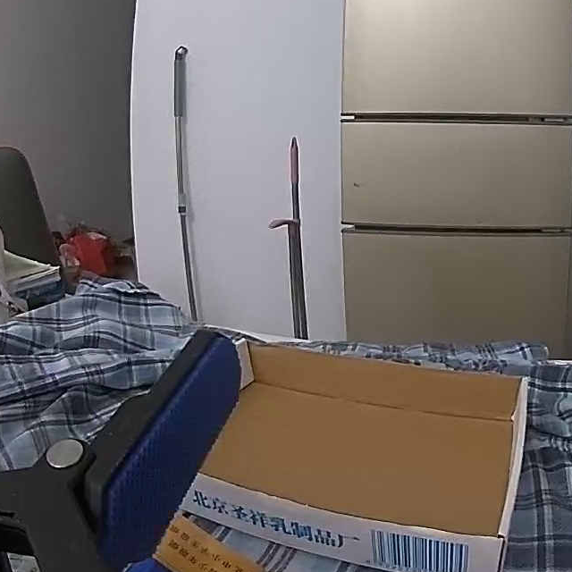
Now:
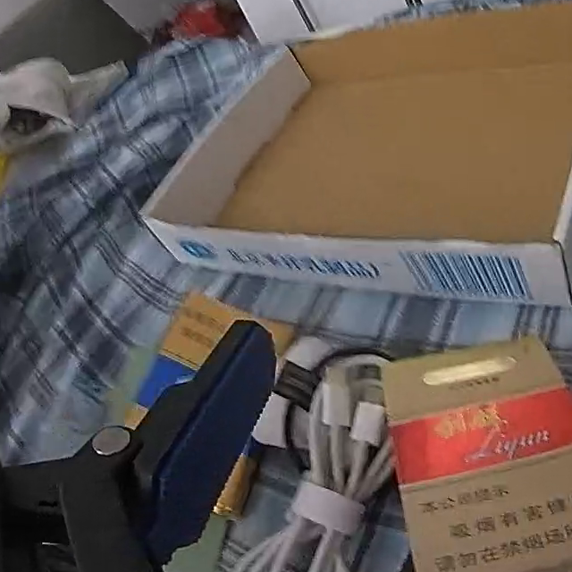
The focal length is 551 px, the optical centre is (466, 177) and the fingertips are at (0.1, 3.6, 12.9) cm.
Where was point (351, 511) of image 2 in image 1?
out of view
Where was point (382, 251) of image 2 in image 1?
[349, 525]
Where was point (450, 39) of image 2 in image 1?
[389, 381]
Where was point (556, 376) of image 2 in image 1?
out of view
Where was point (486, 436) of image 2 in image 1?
out of view
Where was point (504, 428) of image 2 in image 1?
out of view
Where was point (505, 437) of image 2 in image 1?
out of view
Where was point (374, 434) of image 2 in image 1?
out of view
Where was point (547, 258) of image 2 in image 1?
[492, 547]
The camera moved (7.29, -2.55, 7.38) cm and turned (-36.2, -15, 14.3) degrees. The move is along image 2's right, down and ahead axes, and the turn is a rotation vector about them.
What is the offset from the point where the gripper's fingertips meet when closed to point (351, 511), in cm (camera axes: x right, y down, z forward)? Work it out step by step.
Match in image 1: out of view, so can't triangulate
Estimated depth ≈ 15.3 cm
Right of the camera ≈ -3.7 cm
Down from the camera ≈ 10.9 cm
From the fingertips = (right, down, depth) - fingertips = (-3.7, 10.9, 15.3) - (0.1, 3.6, 12.9) = (-3.8, 7.3, 2.4) cm
Between the fingers? no
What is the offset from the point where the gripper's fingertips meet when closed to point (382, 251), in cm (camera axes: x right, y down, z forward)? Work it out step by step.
Match in image 1: (349, 525)
Lens distortion: noticeable, but triangulation still works here
Without the rotation = (349, 525) rotated by (36.2, 15, -14.3) degrees = (540, 138)
Disparity in x = 540 - 382 = 158 px
Pixels from centre = 540 - 466 = 74 px
Depth = (focal length * move right - pixels from centre * move ahead) / disparity = (551 * 7.29 - 74 * 7.38) / 158 = (4016.79 - 546.12) / 158 = 3470.67 / 158 = 22.0 cm
Right of the camera = (x - centre x) * depth / focal length = (382 - 466) * 22.0 / 551 = -3.4 cm
Down from the camera = (y - centre y) * depth / focal length = (251 - 177) * 22.0 / 551 = 3.0 cm
From the fingertips = (right, down, depth) - fingertips = (-3.4, 3.0, 22.0) - (0.1, 3.6, 12.9) = (-3.5, -0.6, 9.1) cm
Between the fingers? no
